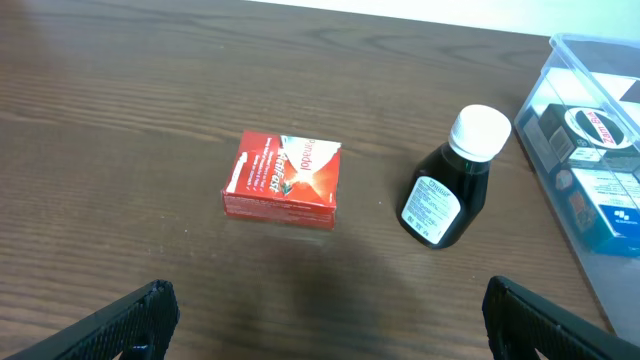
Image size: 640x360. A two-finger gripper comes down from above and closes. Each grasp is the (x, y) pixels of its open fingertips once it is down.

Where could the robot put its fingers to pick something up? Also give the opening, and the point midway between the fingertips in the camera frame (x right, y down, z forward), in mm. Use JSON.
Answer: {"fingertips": [[414, 132], [519, 188]], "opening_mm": 72, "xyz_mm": [90, -14, 207]}

